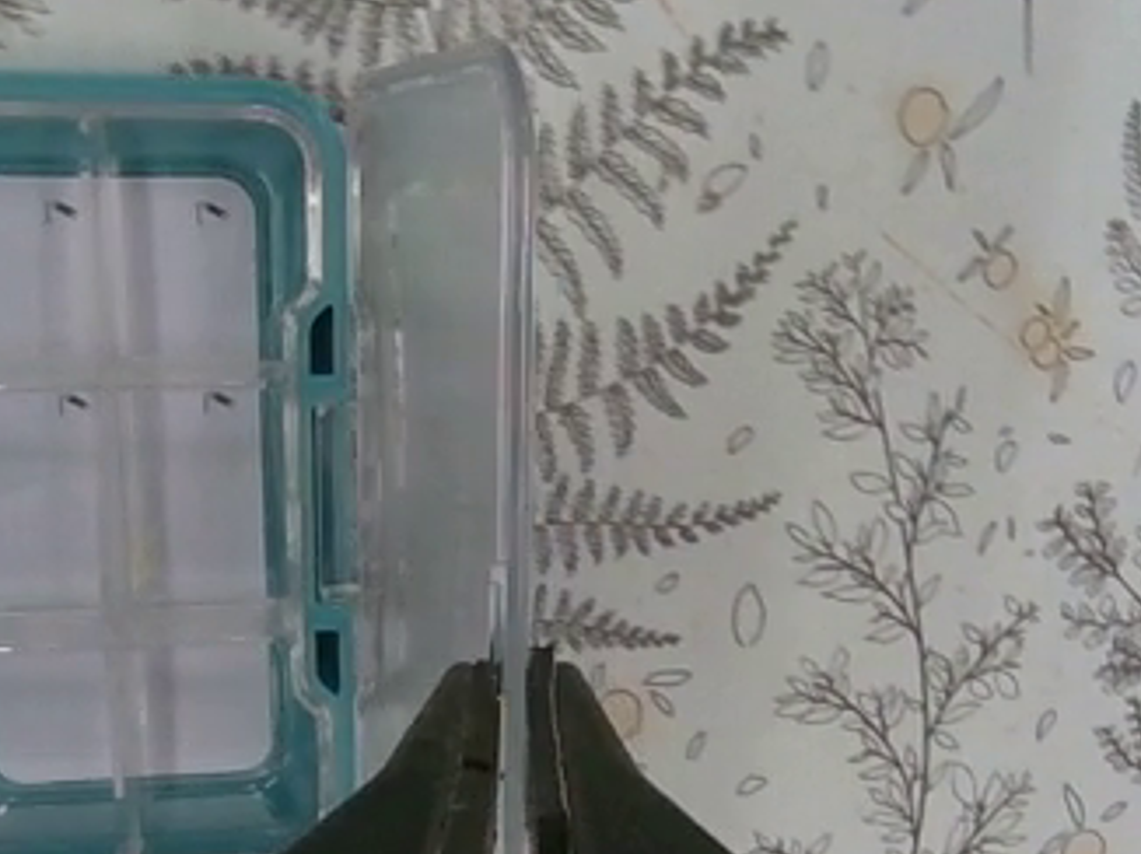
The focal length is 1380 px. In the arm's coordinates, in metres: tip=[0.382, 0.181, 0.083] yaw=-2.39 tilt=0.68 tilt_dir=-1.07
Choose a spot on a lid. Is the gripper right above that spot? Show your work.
Lid: at (421, 271)
Spot straight below the gripper: (433, 546)
Error right in the image ~ -0.004 m
Error up in the image ~ 0.043 m
Image right, in the arm's axes = (cos(yaw), sin(yaw)) = (cos(-2.39), sin(-2.39)) = (-0.731, -0.683)
Image up, in the arm's axes = (-sin(yaw), cos(yaw)) = (0.683, -0.731)
Move = error right * image right + error up * image up = -0.004 * (-0.731, -0.683) + 0.043 * (0.683, -0.731) = (0.032, -0.029) m
Target = tip + move = (0.382, 0.181) + (0.032, -0.029) = (0.414, 0.152) m
Length of the move = sqrt(0.032**2 + (-0.029)**2) = 0.043 m
Lined up (within 0.02 m)? 0.043 >= 0.02, so no
